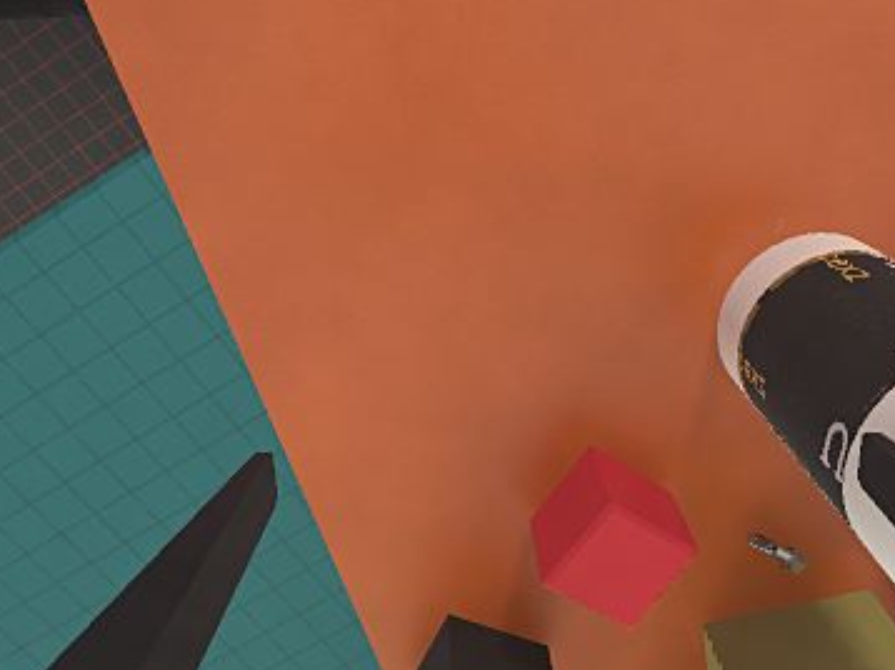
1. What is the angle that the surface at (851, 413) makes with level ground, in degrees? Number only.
90
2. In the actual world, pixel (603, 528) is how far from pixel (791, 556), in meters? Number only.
0.074
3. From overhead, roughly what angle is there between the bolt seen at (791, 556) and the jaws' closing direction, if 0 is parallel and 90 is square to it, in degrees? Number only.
35
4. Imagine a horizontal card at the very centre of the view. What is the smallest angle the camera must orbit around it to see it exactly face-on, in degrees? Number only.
23
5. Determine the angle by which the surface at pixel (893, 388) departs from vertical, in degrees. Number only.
1
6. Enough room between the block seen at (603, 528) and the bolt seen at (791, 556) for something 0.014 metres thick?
yes
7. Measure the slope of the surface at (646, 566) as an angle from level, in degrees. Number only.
0
